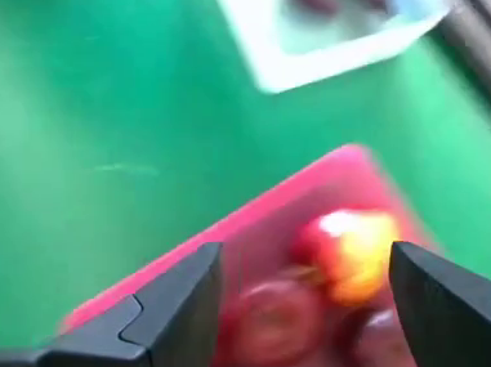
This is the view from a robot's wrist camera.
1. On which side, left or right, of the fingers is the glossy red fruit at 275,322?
left
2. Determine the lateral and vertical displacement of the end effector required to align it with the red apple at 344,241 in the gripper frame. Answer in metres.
0.038 metres to the right, 0.087 metres down
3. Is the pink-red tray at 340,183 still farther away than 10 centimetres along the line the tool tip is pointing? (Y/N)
Y
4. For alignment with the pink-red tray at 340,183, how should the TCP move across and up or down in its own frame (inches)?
1.7 inches to the right, 2.5 inches down
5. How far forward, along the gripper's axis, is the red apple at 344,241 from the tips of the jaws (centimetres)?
about 18.7 centimetres
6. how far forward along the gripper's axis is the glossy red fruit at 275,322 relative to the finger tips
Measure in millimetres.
about 142 millimetres
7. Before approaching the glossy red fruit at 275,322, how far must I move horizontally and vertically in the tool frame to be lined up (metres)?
0.014 metres to the left, 0.126 metres down
